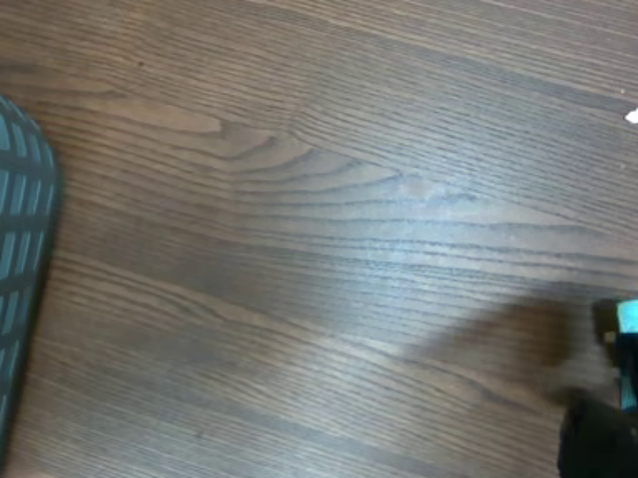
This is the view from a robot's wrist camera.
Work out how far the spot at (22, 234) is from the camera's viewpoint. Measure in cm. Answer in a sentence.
The camera is separated from the spot at (22, 234) by 31.5 cm.
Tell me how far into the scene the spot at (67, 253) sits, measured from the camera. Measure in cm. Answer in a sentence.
Relative to the camera, the spot at (67, 253) sits at a depth of 37.9 cm.
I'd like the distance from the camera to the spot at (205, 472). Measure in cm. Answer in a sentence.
The camera sees the spot at (205, 472) at a depth of 38.7 cm.
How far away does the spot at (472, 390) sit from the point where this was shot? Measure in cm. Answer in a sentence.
The z-distance from the camera to the spot at (472, 390) is 39.5 cm.
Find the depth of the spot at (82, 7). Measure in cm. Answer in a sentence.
The spot at (82, 7) appears at a camera distance of 37.8 cm.
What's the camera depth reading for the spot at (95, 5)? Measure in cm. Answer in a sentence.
As far as I can tell, the spot at (95, 5) is 37.9 cm from the camera.
